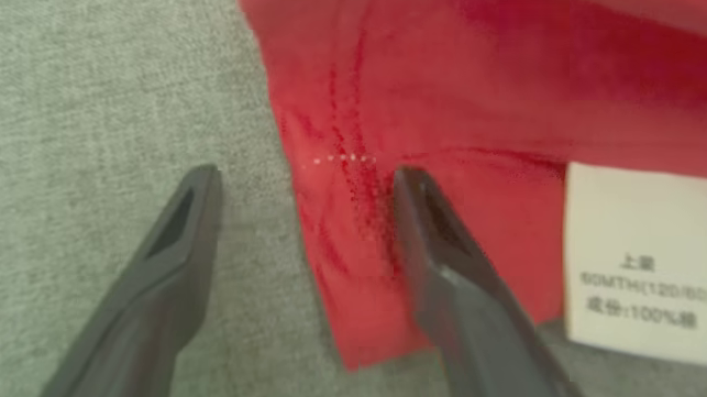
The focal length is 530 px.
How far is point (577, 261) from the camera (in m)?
0.094
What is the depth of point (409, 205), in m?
0.091
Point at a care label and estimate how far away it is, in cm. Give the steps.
Position in the image: (642, 252)
Edge pixels: (641, 354), (646, 172)
Size in the image = sqrt((646 - 641)**2 + (354 - 172)**2) = 182 px
True size ~ 3.4 cm
Depth = focal length * true size / size in the image = 530 * 3.4 / 182 = 9.9 cm
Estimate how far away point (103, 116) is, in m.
0.107
